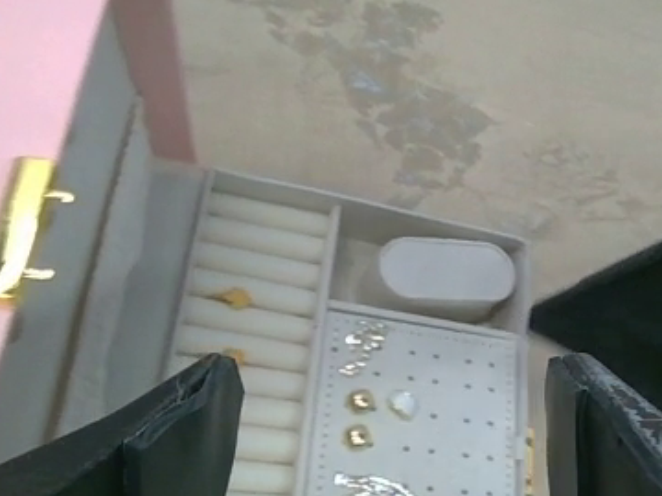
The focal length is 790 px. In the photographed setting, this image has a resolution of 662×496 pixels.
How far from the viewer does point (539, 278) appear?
496 millimetres

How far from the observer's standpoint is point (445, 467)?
0.352 metres

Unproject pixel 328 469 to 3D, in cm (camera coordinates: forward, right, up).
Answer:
(34.2, 0.0, -9.5)

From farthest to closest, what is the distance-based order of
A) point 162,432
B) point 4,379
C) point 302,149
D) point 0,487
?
point 302,149
point 4,379
point 162,432
point 0,487

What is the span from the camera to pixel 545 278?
0.497 metres

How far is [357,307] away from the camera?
14.54 inches

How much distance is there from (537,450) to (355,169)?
201 mm

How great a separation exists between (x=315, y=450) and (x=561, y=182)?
281mm

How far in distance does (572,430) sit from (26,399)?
6.22 inches

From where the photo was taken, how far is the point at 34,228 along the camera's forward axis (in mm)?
172

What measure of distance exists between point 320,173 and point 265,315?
13.8cm

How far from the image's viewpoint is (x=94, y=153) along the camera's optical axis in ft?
0.896

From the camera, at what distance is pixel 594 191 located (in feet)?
1.751

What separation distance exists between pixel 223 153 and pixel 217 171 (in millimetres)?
98

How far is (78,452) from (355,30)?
0.467 meters

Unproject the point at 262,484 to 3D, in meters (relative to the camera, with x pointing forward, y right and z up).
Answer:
(0.340, -0.028, -0.099)

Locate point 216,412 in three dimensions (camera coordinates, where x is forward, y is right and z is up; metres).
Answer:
(0.133, -0.018, -0.027)

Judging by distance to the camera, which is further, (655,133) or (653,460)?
(655,133)

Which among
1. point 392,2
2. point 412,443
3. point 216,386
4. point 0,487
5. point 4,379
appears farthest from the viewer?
point 392,2

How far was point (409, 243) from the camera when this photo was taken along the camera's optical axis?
382mm

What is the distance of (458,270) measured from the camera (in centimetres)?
38.3

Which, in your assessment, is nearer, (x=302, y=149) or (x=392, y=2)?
(x=302, y=149)

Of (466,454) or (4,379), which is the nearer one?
(4,379)
